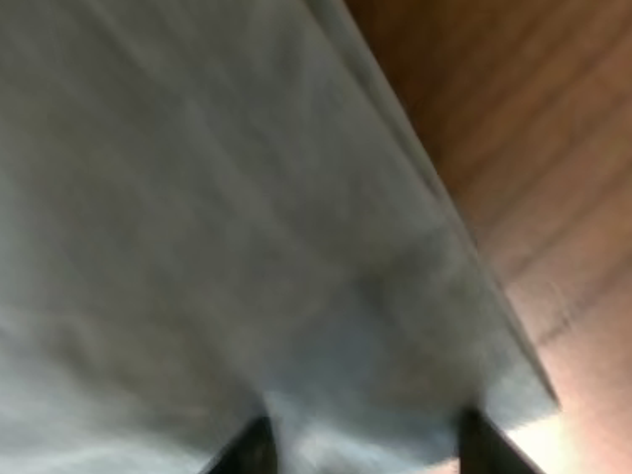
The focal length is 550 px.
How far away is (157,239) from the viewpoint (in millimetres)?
88

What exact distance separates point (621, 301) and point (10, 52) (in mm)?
102

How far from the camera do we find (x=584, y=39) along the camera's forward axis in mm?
77

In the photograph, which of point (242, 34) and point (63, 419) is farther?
point (63, 419)

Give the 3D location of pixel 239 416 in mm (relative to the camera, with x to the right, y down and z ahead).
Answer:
(-14, 32, 98)

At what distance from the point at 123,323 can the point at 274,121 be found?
0.042 m

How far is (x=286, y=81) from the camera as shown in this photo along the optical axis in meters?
0.080

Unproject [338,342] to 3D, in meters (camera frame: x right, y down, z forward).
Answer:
(0.004, 0.018, 0.093)

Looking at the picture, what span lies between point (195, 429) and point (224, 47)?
0.065 meters

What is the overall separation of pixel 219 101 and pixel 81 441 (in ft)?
0.217

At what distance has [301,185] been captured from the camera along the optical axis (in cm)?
8.5

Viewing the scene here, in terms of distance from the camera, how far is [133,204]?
3.41 inches

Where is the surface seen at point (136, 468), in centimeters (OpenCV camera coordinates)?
(-3.3, 4.3, 10.2)

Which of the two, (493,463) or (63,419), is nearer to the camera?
(493,463)

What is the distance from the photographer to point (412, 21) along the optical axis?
78mm

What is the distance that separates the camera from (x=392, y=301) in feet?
0.295

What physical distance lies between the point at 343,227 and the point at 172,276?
1.13 inches

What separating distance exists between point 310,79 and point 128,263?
0.041 metres

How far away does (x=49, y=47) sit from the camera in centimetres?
8.0

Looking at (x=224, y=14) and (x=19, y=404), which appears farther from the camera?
(x=19, y=404)

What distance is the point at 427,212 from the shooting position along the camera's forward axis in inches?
3.35
